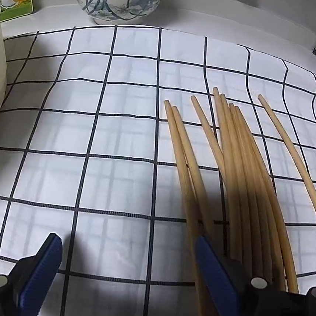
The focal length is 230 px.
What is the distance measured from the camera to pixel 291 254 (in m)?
0.129

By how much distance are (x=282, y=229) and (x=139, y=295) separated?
0.108 meters

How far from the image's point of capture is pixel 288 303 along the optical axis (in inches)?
2.52

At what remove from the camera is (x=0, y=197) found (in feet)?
0.407

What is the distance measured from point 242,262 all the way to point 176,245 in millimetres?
44

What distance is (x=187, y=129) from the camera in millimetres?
176

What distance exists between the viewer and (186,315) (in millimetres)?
106

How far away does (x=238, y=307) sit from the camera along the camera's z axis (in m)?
0.064

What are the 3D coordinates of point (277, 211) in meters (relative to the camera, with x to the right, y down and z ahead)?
(0.089, 0.036, 0.145)

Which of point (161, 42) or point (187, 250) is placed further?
point (161, 42)

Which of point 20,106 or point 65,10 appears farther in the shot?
point 65,10

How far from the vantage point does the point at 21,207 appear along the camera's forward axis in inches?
4.87

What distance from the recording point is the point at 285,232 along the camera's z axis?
0.138 meters

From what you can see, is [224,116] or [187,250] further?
[224,116]

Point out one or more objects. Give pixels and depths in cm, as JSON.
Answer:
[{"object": "checked cloth", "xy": [93, 115], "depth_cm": 17.1}]

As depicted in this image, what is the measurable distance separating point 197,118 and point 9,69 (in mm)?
201

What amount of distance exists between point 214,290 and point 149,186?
79 mm

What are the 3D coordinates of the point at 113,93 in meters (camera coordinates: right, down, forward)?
(-0.037, -0.055, 0.185)
